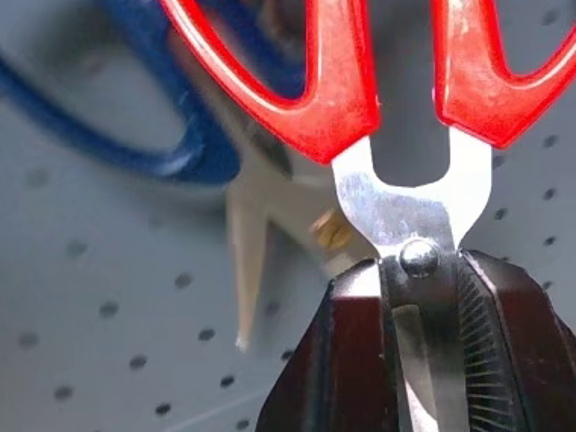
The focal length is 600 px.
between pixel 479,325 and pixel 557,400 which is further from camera pixel 479,325
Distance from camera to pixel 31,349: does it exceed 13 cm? yes
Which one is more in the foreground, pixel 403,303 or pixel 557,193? pixel 403,303
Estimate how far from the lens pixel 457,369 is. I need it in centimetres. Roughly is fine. around 10 cm
